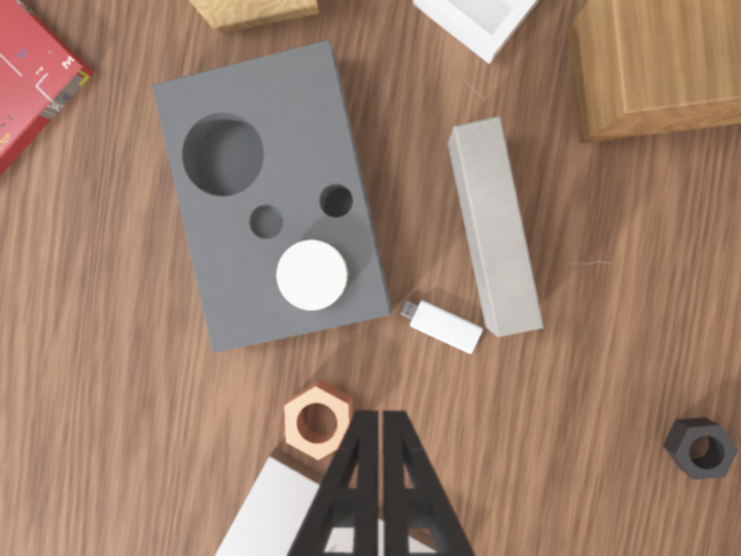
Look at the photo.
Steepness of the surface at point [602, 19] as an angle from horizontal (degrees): 90
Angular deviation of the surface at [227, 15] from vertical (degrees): 0
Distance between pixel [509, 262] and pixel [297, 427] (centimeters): 13.3
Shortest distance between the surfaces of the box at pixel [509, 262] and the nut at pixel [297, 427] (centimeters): 7.9
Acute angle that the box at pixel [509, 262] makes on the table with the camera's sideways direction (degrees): 78
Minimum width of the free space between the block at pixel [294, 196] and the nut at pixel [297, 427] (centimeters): 2.8
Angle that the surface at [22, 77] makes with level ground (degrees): 0
